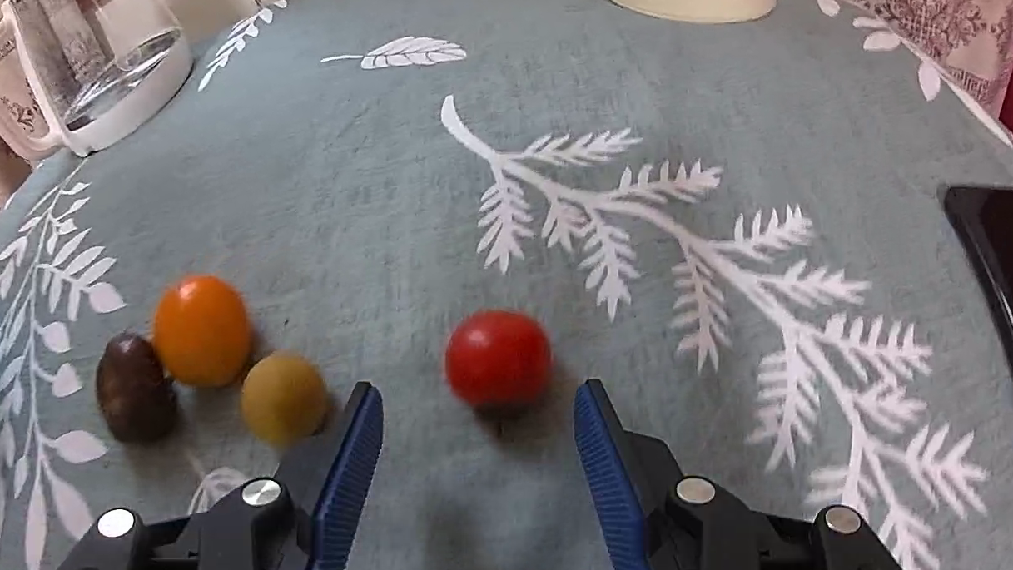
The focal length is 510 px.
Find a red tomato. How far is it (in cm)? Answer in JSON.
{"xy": [499, 354], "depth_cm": 12.8}
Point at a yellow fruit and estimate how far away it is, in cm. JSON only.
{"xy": [285, 399], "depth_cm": 13.7}
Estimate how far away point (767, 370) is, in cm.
12.8
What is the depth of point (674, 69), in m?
0.23
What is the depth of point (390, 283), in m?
0.18
